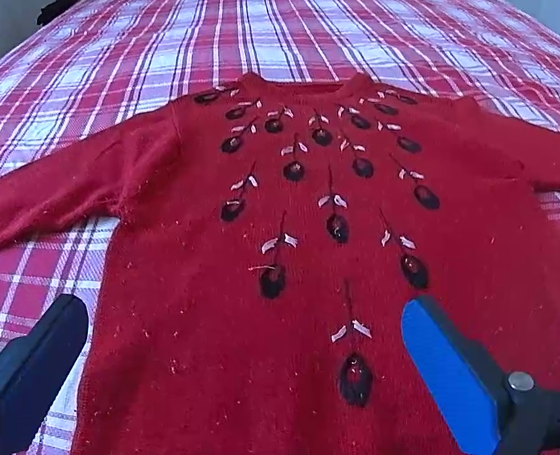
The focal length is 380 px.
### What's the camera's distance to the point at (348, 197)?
31.0 cm.

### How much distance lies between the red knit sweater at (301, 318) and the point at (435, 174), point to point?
18.7 cm.

